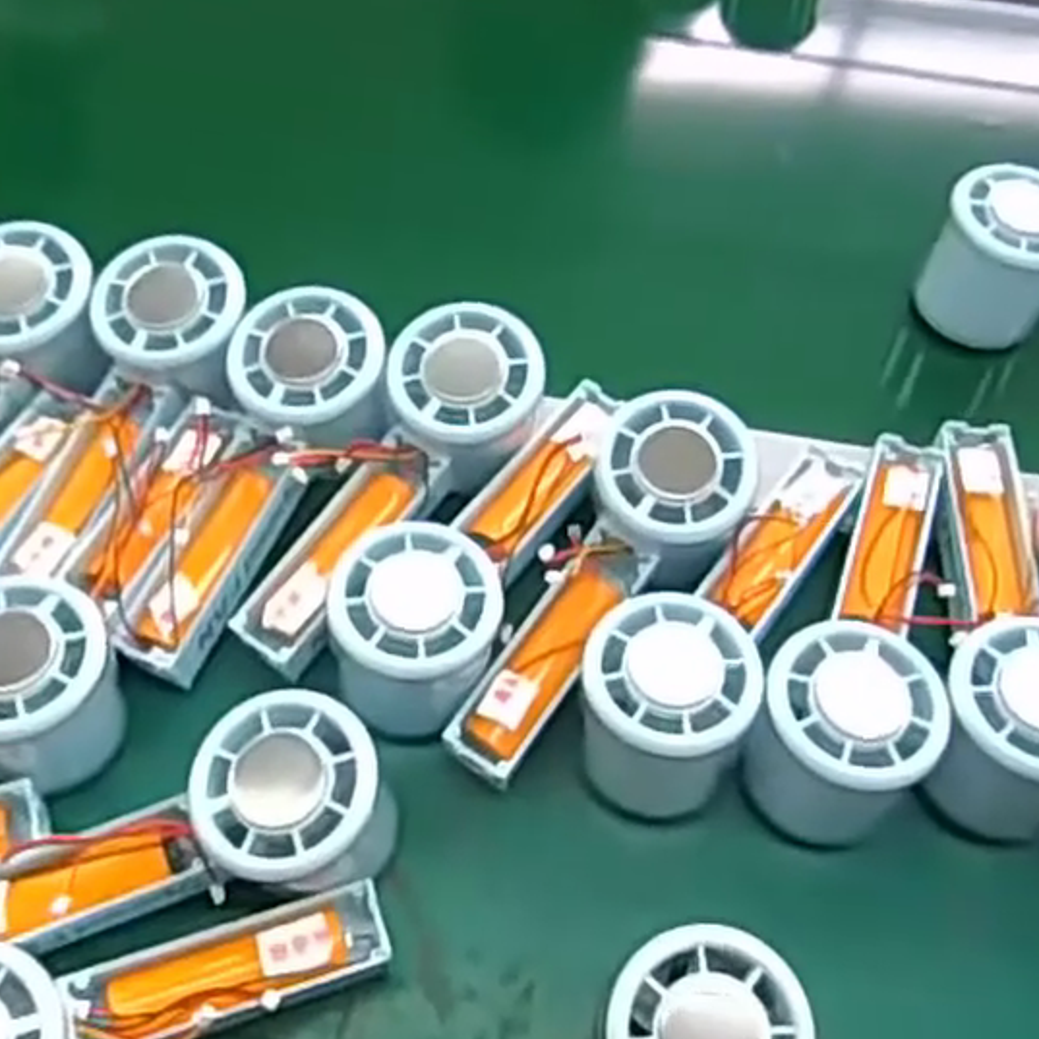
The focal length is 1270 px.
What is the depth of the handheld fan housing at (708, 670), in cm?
45.0
